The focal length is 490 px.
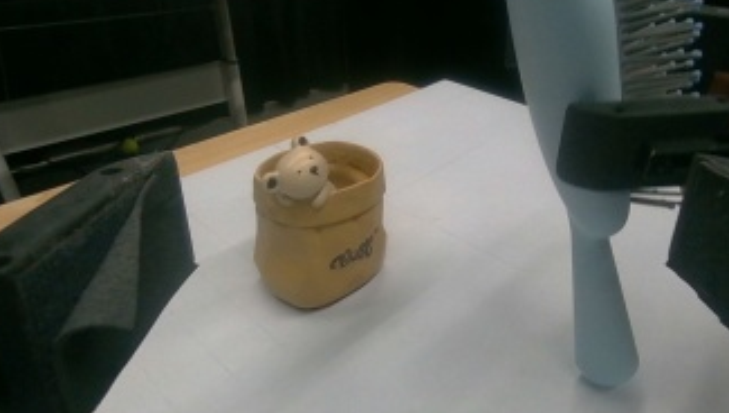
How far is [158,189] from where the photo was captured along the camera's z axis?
3.26 inches

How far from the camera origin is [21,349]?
0.194ft

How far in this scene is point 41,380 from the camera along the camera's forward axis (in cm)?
6.1

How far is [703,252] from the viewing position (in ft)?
0.262

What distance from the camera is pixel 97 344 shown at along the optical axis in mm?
68

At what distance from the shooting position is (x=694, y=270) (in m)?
0.082

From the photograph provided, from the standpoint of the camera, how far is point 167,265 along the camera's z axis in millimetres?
85

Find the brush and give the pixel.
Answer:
(573, 88)
